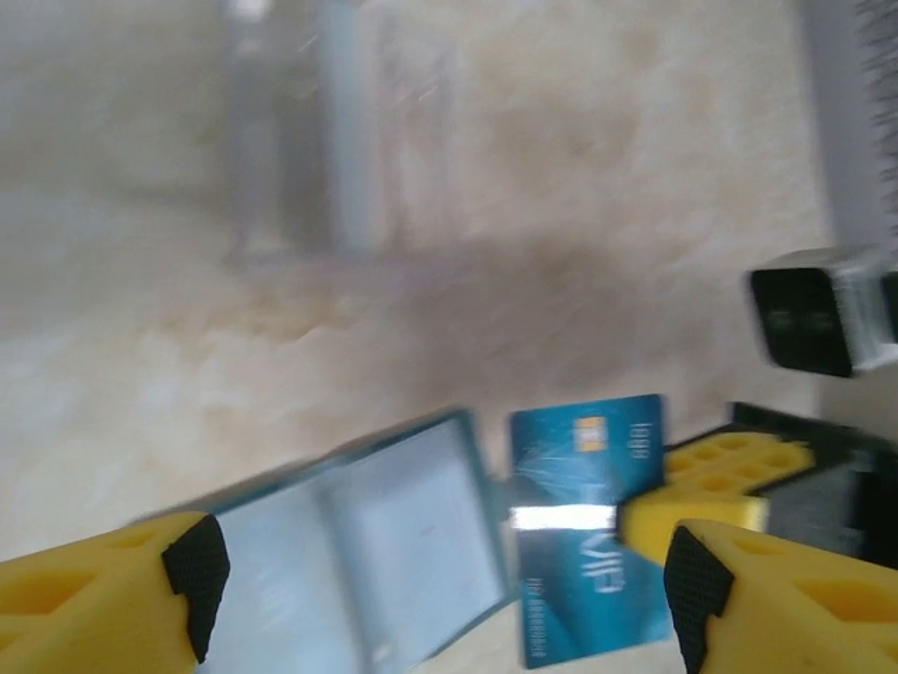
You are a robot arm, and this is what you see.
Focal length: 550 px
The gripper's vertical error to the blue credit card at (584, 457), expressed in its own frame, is 3.7 cm down.
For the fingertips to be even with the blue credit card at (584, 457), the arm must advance 7.1 cm.
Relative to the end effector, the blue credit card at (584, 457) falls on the right.
